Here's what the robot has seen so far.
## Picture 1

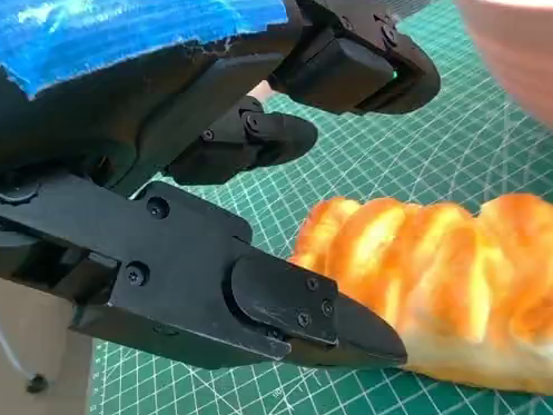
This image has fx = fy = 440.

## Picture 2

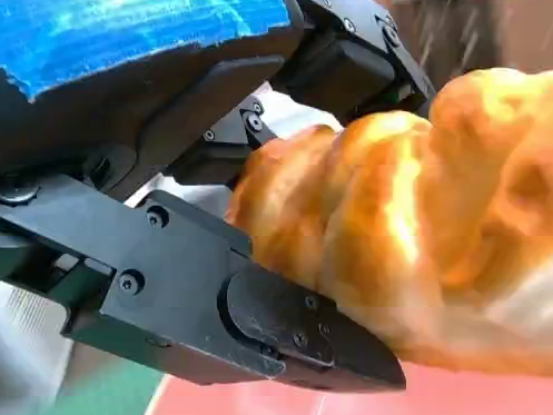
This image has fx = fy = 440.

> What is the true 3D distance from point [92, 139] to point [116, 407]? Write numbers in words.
thirty centimetres
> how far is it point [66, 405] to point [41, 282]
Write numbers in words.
thirty-two centimetres
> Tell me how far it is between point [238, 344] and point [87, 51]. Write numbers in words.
five centimetres
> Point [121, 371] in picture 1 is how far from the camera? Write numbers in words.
twenty-three centimetres
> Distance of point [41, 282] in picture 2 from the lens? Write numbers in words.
seven centimetres
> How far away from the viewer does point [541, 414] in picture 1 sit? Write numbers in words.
fourteen centimetres
